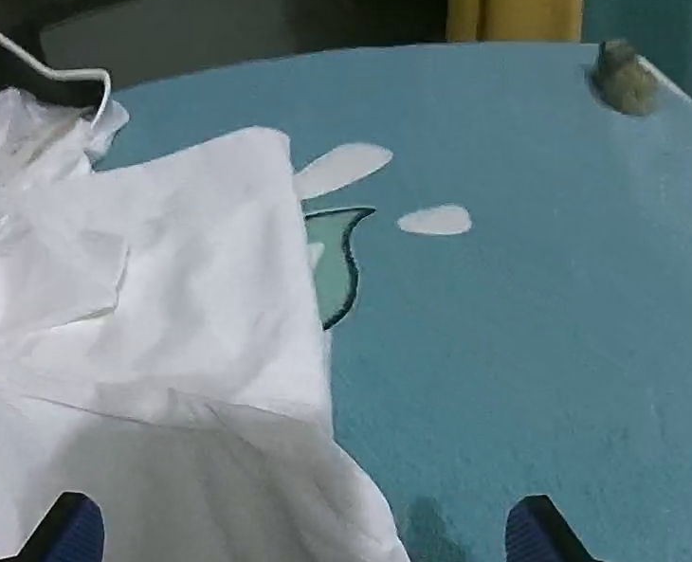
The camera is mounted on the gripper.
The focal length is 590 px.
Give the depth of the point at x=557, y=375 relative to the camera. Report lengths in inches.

Approx. 8.0 in.

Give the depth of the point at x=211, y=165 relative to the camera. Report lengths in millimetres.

Approx. 306 mm.

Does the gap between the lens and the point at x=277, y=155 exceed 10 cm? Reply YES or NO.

YES.

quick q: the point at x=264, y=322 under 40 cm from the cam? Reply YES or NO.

YES.

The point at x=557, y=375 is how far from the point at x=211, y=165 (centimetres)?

Approx. 20.5 cm.

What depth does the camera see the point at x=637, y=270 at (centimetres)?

Approx. 23.8 cm.

